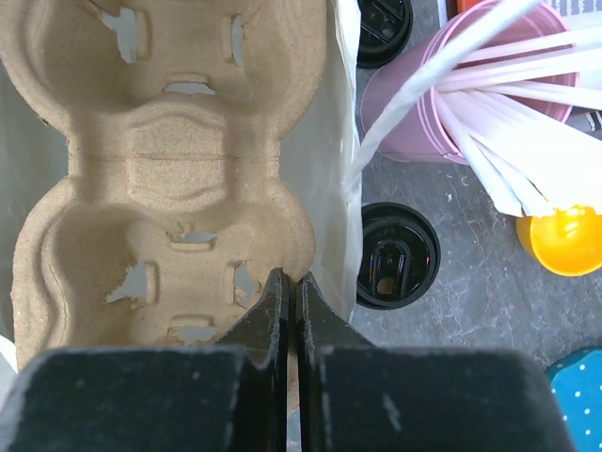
Checking: how far is the point at column 572, row 87 from the point at column 51, row 114, in centimeters?
About 29.8 centimeters
Which has more distance from the camera: the point at column 51, row 114 or the point at column 171, row 319?
The point at column 171, row 319
Tell which is farther away: the point at column 510, row 300 or the point at column 572, row 87.
The point at column 510, row 300
Which object lies further away from the lens, the point at column 390, row 82 or the point at column 302, row 298?
The point at column 390, row 82
Next, the distance between the point at column 171, row 319 and the point at column 390, row 82. Measure in centimeters.
About 25.3 centimeters
